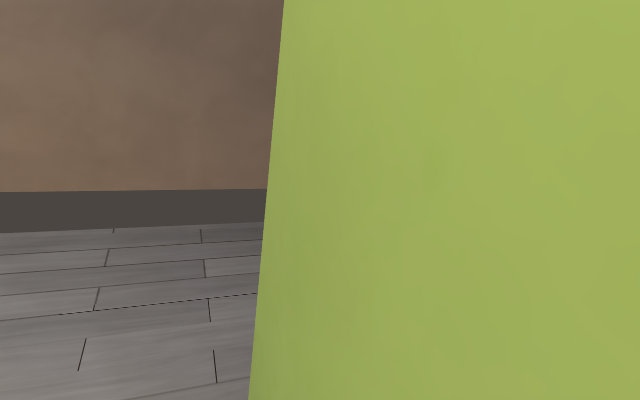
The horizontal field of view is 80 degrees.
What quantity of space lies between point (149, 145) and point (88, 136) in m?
0.271

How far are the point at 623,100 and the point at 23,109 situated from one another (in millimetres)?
2177

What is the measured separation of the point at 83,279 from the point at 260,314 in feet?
4.360

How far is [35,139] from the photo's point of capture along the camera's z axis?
1770 mm

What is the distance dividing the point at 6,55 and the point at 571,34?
2122 millimetres

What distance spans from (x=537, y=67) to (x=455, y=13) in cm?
3.2

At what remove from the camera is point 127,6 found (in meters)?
1.643

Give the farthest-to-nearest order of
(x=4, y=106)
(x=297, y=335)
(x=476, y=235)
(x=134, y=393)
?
(x=4, y=106) > (x=134, y=393) > (x=297, y=335) > (x=476, y=235)

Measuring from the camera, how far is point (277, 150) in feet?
0.917

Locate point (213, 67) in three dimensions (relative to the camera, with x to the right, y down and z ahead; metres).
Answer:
(-0.525, -0.653, 1.867)

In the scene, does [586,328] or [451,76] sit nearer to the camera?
[586,328]

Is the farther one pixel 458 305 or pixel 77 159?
pixel 77 159

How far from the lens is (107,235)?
164.5cm

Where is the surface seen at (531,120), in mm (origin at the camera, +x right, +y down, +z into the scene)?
(43, -16, 78)

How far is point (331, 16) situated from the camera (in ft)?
0.580

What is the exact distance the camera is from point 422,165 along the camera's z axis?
0.371 feet

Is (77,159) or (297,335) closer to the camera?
(297,335)

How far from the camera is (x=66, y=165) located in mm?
1865

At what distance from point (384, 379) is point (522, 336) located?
7.0 cm

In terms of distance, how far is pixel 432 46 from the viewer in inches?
4.23

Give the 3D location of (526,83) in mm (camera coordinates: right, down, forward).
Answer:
(43, -24, 79)

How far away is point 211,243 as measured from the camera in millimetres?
1703

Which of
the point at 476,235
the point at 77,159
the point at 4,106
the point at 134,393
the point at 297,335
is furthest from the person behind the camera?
the point at 77,159
